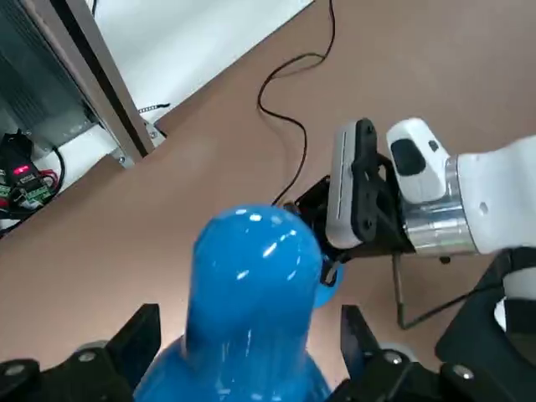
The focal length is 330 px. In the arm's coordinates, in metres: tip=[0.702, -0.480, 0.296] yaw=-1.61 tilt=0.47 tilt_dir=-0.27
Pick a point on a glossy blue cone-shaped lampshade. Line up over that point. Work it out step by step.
Glossy blue cone-shaped lampshade: at (240, 352)
Spot straight below the gripper: (252, 311)
Error right in the image ≈ -0.005 m
Error up in the image ≈ -0.016 m
Image right, in the arm's axes = (cos(yaw), sin(yaw)) = (cos(-1.61), sin(-1.61)) = (-0.039, -0.999)
Image up, in the arm's axes = (-sin(yaw), cos(yaw)) = (0.999, -0.039)
Move = error right · image right + error up · image up = -0.005 · (-0.039, -0.999) + (-0.016) · (0.999, -0.039) = (-0.016, 0.006) m
Target = tip + move = (0.702, -0.480) + (-0.016, 0.006) = (0.686, -0.474) m
Length of the move = √((-0.016)² + 0.006²) = 0.017 m
Lined up before the move (within 0.02 m)? 0.017 < 0.02, so yes
